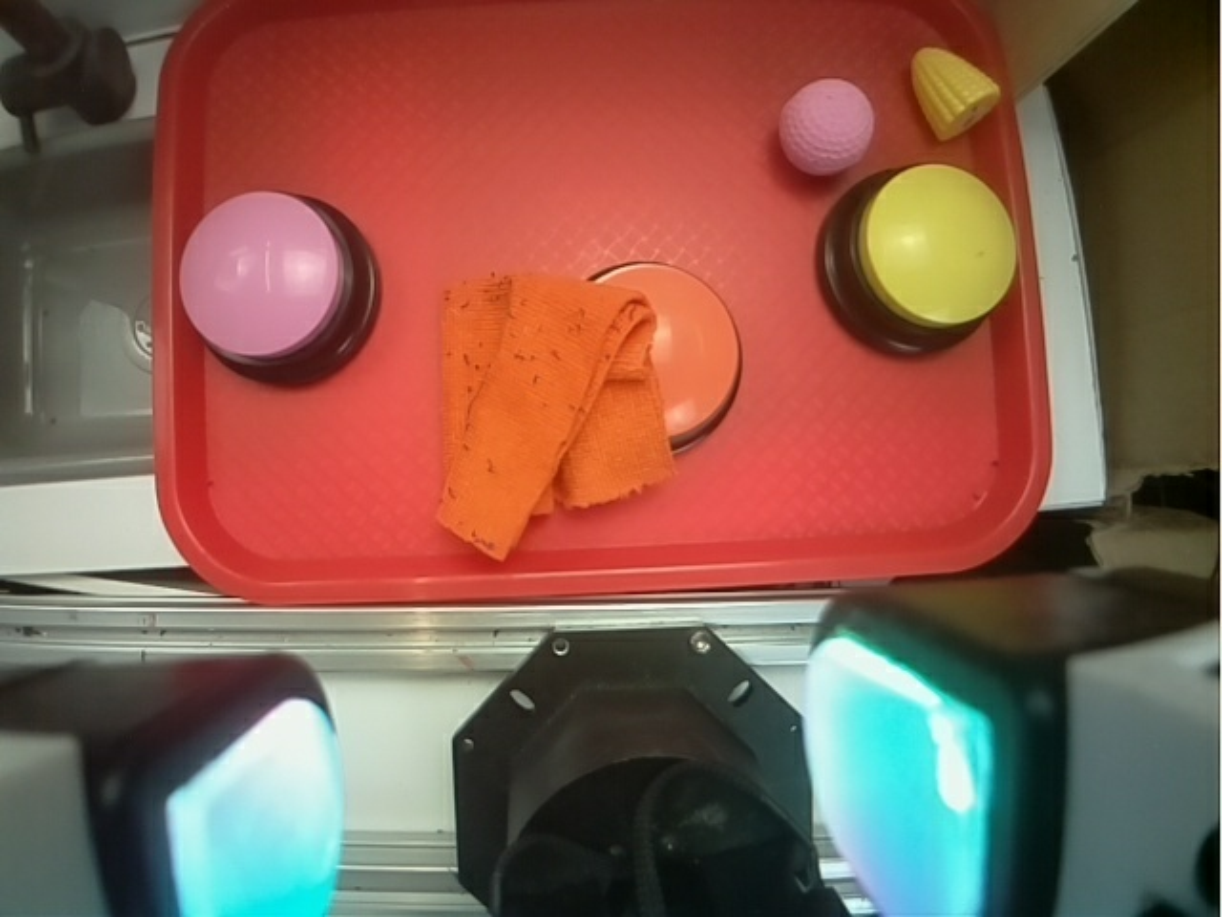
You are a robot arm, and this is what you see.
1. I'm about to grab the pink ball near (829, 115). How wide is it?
Side to side, the width of the pink ball near (829, 115) is about 0.041 m.
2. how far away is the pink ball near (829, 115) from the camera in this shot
The pink ball near (829, 115) has a depth from the camera of 0.273 m.
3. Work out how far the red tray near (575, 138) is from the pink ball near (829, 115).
Measured point to point, the red tray near (575, 138) and the pink ball near (829, 115) are 0.118 m apart.
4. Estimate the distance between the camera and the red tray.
From the lens, the red tray is about 0.302 m away.
